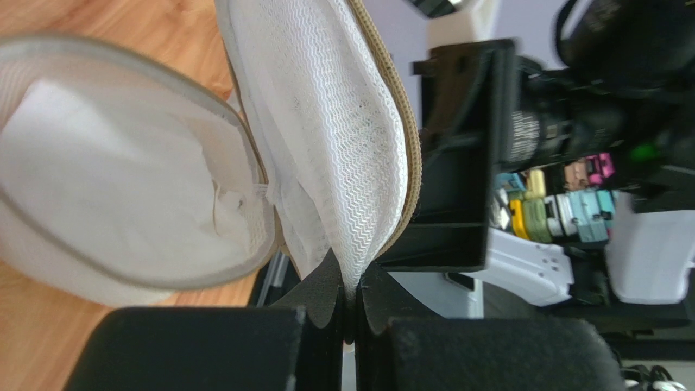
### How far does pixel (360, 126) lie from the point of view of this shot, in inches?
4.0

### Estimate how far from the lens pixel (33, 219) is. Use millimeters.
231

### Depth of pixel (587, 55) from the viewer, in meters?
0.179

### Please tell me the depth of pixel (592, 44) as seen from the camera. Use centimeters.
17.5

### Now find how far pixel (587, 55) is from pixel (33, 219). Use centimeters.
34.7

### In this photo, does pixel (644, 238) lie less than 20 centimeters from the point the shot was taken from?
nope

